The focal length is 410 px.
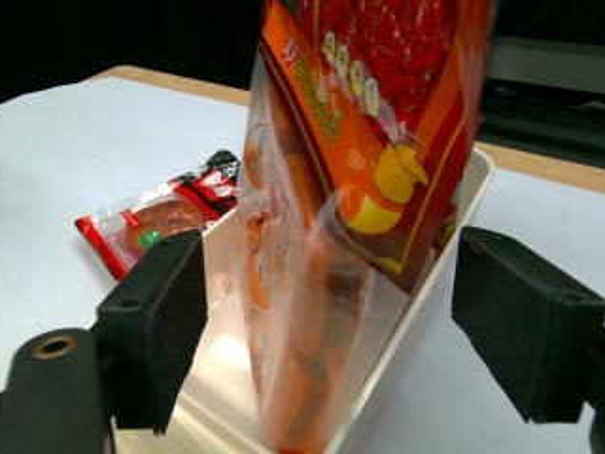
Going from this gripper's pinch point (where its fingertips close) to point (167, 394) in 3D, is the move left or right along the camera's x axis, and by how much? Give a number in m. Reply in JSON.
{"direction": "left", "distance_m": 0.031}

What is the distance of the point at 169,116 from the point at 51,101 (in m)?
0.196

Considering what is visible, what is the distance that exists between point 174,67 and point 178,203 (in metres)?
1.414

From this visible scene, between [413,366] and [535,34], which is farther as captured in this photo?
[535,34]

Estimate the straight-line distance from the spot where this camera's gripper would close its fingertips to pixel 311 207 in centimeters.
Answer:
1.9

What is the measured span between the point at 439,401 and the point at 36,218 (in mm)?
362

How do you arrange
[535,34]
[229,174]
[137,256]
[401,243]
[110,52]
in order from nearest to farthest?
[401,243], [137,256], [229,174], [110,52], [535,34]

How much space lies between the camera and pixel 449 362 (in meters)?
0.249

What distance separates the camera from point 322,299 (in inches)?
4.86

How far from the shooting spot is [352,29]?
104 millimetres

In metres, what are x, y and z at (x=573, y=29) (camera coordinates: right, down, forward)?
(1.091, -0.795, 1.656)

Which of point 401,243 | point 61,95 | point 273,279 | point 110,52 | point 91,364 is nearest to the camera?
point 91,364

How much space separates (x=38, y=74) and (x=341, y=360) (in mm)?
1464

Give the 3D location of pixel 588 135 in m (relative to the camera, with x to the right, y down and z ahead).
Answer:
(1.173, -0.375, 1.688)

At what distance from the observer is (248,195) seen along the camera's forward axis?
22.1 centimetres

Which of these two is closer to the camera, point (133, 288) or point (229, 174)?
point (133, 288)

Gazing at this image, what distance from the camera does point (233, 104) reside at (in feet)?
1.713

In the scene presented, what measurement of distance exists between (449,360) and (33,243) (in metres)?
0.337

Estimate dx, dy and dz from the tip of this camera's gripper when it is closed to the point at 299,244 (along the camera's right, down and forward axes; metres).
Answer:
(-0.008, -0.002, 0.002)

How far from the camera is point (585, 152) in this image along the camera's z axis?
1.600 m

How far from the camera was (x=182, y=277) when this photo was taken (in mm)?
81

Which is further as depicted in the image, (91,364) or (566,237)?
(566,237)

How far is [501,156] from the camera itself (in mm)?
429

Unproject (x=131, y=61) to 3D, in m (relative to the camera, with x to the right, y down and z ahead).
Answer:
(-0.638, -0.617, 1.517)

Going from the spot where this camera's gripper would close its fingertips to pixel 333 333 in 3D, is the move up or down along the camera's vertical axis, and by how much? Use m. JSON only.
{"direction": "down", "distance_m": 0.027}

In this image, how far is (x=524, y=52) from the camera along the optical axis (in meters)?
1.482

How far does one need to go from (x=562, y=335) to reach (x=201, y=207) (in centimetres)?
30.2
